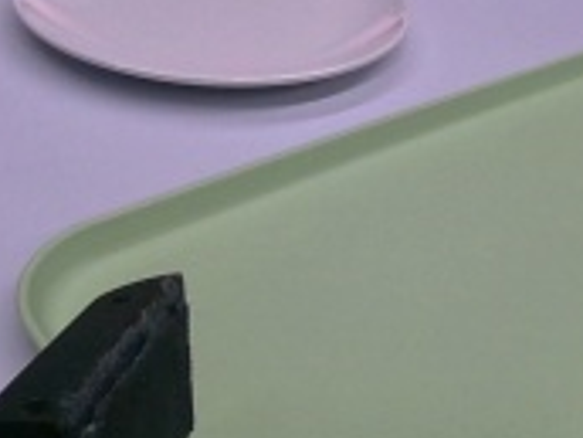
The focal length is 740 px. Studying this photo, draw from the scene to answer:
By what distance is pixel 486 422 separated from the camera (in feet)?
0.691

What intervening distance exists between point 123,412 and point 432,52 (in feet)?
1.202

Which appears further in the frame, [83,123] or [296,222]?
[83,123]

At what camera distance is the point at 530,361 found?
230 mm

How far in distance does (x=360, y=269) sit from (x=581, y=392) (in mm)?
85

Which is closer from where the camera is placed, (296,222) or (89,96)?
(296,222)

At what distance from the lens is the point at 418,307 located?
9.70 inches

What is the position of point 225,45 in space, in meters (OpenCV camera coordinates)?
(-0.032, -0.088, 0.391)

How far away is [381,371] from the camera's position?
223 mm

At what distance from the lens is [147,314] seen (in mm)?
88

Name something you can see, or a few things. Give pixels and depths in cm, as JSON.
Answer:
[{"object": "plate", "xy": [208, 1], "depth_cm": 42.9}]

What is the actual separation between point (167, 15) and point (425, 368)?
264 mm

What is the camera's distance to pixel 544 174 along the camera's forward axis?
0.315m

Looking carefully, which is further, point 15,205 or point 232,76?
point 232,76

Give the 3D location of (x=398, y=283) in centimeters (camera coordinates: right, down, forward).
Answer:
(3.8, 2.3, 25.5)

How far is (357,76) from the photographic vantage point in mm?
383

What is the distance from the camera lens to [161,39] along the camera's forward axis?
1.275 ft

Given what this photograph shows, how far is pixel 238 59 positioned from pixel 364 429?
22.7 centimetres
